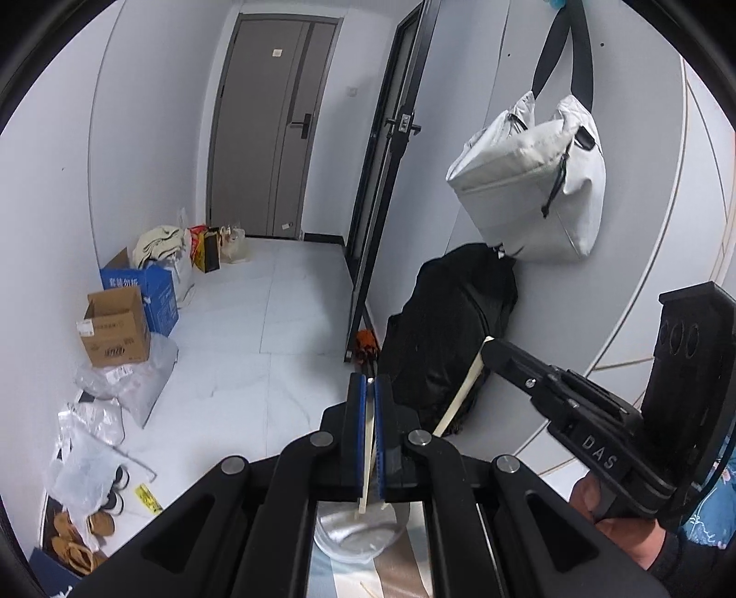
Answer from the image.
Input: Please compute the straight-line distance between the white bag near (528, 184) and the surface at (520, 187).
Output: 1.1 centimeters
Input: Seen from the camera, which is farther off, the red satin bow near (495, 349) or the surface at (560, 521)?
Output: not in this picture
